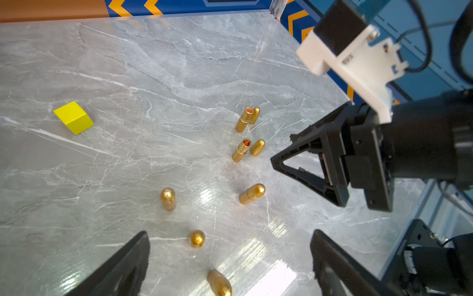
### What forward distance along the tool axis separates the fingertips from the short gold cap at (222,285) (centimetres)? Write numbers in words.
three centimetres

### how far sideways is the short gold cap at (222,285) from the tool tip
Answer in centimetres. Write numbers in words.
one centimetre to the left

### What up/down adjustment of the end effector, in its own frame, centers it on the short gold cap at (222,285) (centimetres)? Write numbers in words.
eleven centimetres down

